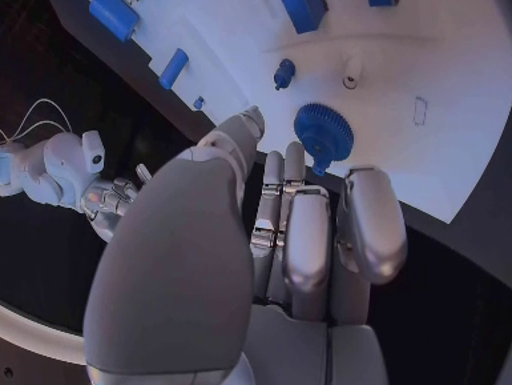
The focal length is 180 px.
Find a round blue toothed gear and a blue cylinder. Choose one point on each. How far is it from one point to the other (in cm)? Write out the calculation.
Round blue toothed gear: pixel (323, 131), depth ≈ 14.1 cm
Blue cylinder: pixel (180, 57), depth ≈ 16.6 cm
Offset across the image ≈ 15.2 cm
Depth offset = 16.6 - 14.1 = 2.5 cm
Straight-line distance = sqrt(offset across the image^2 + depth offset^2) = sqrt(15.2^2 + 2.5^2) = 15.4 cm
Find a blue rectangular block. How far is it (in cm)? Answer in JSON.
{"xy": [306, 4], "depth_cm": 5.9}
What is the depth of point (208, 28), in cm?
13.8
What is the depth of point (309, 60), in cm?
10.8
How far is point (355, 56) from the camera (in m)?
0.08
